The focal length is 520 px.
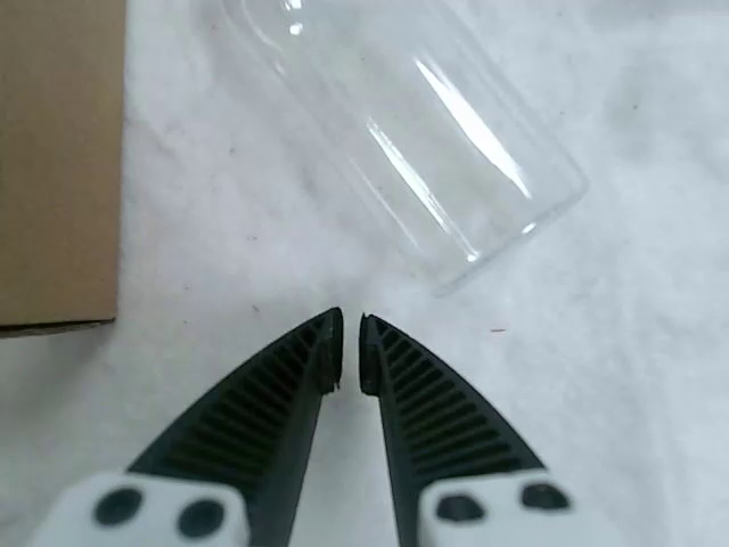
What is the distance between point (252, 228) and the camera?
16.9 cm

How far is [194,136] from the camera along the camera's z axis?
0.566ft

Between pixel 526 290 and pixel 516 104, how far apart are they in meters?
0.057

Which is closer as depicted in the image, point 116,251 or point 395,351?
point 395,351

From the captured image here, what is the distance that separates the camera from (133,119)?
0.174m

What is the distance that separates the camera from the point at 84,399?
0.170 m

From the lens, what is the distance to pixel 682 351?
157 mm

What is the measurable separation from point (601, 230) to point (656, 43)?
0.202 ft

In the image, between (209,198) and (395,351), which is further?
(209,198)

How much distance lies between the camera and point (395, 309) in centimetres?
16.4

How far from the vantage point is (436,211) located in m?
0.160

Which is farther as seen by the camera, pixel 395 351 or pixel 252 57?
pixel 252 57

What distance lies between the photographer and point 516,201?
6.25 inches

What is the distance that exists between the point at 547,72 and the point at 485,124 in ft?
0.082

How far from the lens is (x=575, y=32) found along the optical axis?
161mm

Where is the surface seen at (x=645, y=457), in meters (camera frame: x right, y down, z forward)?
(0.086, 0.057, 0.157)

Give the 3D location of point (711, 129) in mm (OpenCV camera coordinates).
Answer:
(108, -43, 159)

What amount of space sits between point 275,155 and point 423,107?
50mm

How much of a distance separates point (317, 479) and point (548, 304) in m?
0.090

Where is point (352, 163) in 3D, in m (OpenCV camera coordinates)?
(-0.002, -0.034, 0.162)

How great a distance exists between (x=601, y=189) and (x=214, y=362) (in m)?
0.133
